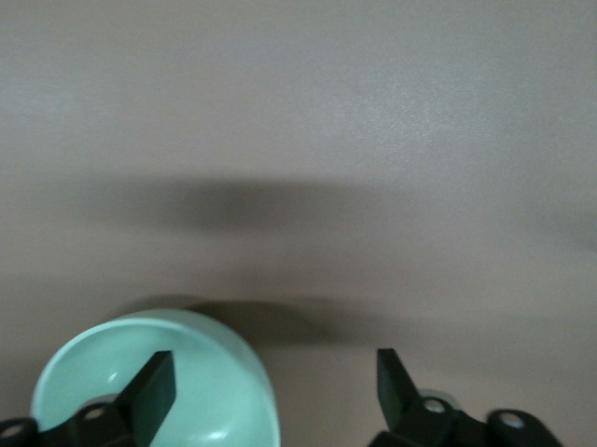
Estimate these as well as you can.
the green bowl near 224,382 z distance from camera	22 centimetres.
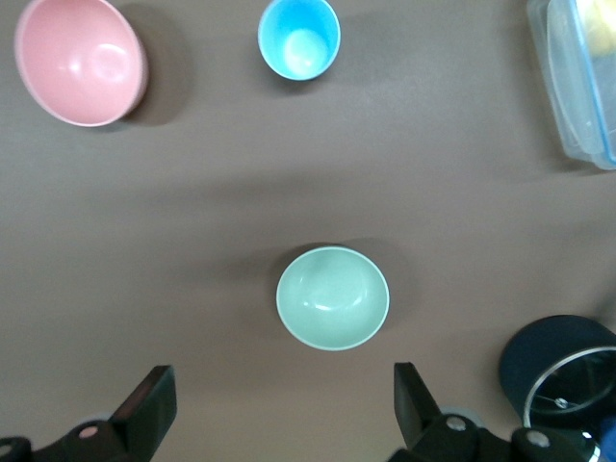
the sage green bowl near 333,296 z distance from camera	49 centimetres.
